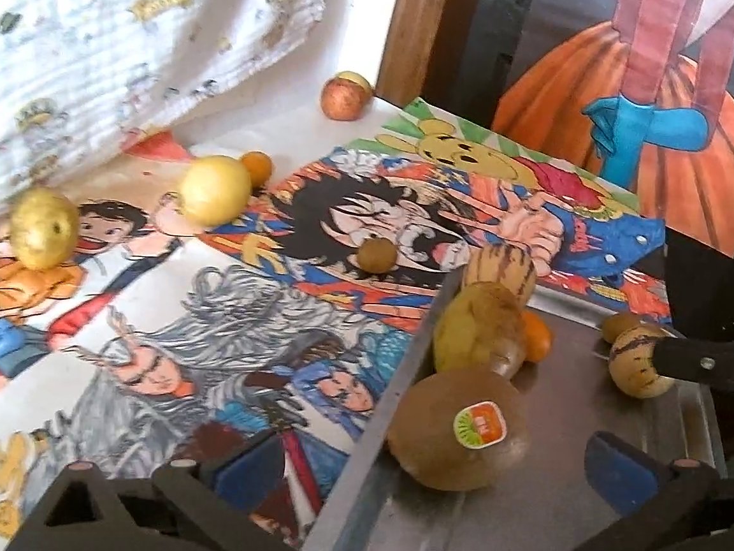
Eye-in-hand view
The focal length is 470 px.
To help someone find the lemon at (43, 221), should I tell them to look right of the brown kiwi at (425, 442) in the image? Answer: no
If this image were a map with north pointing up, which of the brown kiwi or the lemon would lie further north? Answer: the lemon
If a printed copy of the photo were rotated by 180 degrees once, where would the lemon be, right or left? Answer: right
